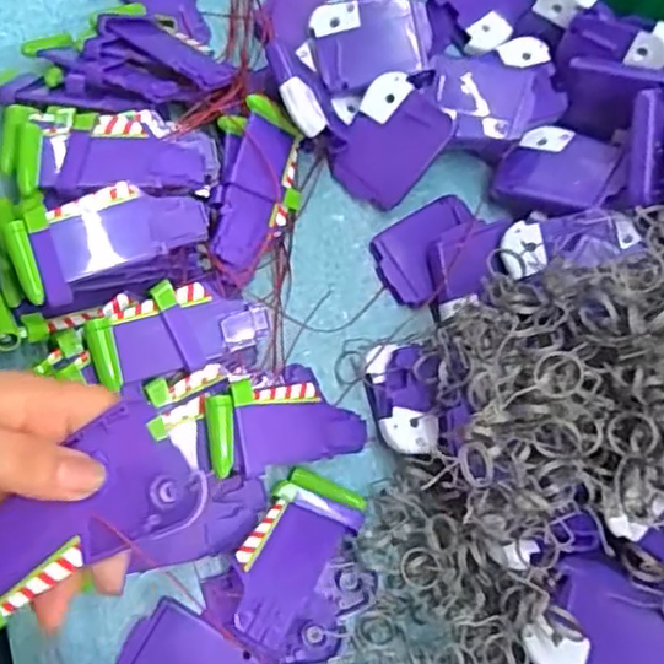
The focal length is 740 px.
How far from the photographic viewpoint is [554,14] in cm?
44.6

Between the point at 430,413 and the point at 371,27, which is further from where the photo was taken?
the point at 371,27

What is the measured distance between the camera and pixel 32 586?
0.266 m

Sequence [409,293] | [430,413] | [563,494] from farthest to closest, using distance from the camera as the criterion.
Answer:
[409,293], [430,413], [563,494]

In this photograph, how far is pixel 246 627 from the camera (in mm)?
320

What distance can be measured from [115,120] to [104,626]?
0.814 ft

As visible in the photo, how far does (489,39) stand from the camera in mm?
463

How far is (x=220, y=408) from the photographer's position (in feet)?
1.124

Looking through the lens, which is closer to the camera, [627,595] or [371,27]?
[627,595]

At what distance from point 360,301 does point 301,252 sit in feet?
0.139

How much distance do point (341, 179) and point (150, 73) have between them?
0.122 m

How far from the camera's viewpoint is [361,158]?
1.387ft

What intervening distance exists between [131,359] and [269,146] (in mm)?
136

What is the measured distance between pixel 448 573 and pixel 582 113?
270 mm

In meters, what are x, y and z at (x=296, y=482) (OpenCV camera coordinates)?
(-0.020, 0.075, 0.372)

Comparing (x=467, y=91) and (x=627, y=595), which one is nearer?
(x=627, y=595)

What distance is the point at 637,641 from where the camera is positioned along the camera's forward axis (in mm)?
337

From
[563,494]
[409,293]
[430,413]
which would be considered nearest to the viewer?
[563,494]

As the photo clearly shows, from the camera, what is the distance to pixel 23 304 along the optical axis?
0.345 metres

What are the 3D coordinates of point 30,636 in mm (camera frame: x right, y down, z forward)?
(-144, 145, 331)

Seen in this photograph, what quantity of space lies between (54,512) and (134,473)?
3.5 cm

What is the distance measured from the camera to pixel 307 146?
42.5cm

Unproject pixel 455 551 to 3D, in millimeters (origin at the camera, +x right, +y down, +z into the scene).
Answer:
(53, 101, 358)
